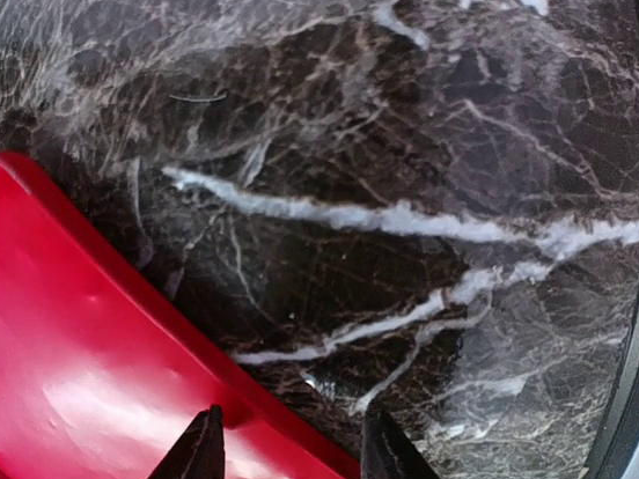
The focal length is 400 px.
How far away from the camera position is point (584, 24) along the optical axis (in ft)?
0.21

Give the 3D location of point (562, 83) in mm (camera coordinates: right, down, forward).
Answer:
(53, -33, 70)

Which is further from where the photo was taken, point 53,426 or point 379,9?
point 53,426

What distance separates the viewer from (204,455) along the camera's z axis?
0.07m

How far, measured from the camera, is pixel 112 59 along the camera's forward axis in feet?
0.26

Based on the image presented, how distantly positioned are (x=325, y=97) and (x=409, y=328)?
0.178ft

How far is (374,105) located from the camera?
7.6 cm

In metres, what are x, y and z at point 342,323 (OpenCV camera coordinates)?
(0.005, 0.019, 0.091)

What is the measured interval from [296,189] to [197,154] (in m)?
0.02

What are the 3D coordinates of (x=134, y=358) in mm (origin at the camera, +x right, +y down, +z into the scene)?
(-51, 34, 99)

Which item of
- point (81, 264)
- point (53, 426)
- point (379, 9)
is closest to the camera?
point (379, 9)

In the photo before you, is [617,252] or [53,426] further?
[53,426]

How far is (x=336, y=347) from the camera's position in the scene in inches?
3.66

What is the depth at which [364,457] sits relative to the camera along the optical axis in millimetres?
98

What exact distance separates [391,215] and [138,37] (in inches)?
2.75

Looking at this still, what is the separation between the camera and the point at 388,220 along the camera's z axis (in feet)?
0.27

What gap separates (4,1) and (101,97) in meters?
0.05

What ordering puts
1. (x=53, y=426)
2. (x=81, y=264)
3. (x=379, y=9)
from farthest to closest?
(x=53, y=426) → (x=81, y=264) → (x=379, y=9)

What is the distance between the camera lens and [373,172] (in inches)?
3.16

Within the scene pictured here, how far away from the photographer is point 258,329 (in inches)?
3.69

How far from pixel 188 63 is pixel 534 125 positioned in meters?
0.08

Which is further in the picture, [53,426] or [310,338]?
[53,426]

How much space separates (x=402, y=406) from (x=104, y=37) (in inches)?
4.68
